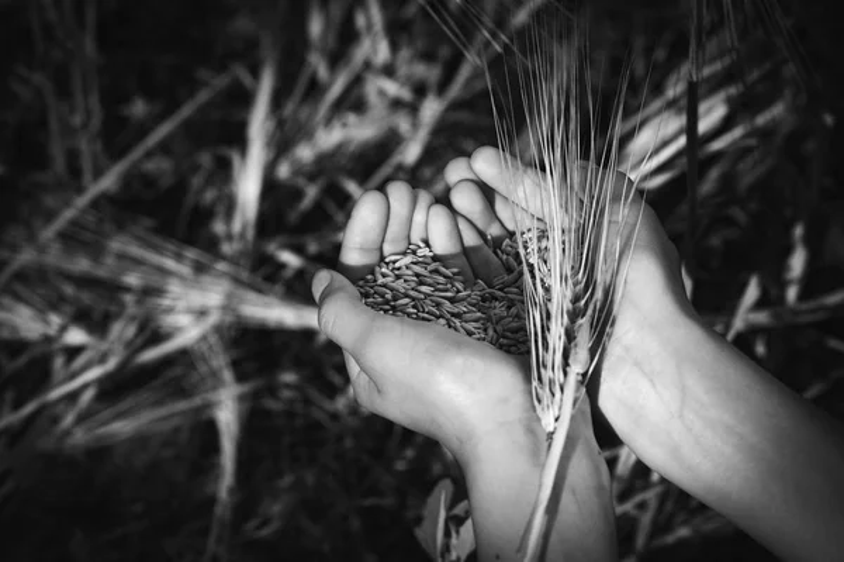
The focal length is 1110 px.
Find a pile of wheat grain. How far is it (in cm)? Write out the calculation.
Location: (453, 295)
Edge pixels: (357, 282), (523, 300)
Apparent span = √((523 − 357)² + (300 − 282)²) = 167 px
True span ≈ 5.8 cm
Depth = focal length × true span / apparent span = 1110 × 5.8 / 167 = 38.6 cm
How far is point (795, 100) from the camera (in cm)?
47.9
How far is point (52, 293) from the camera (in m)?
0.494
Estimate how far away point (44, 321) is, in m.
0.484
